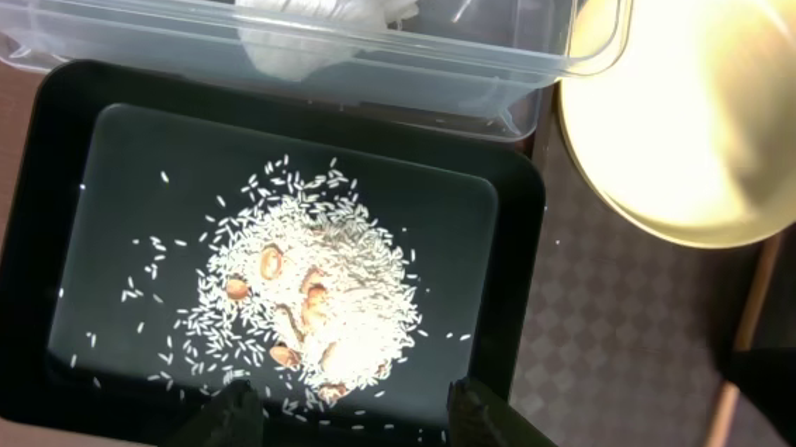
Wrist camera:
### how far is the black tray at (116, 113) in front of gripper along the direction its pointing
Roughly 0.202 m.

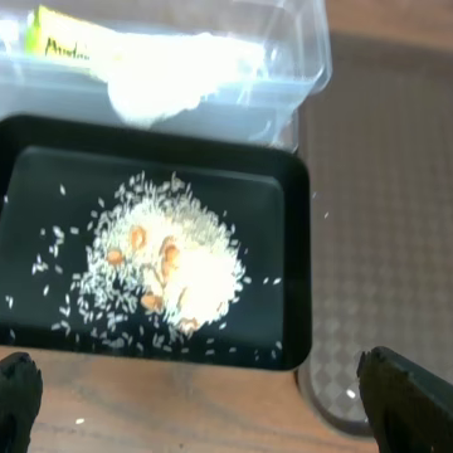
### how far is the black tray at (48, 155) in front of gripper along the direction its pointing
Roughly 0.290 m.

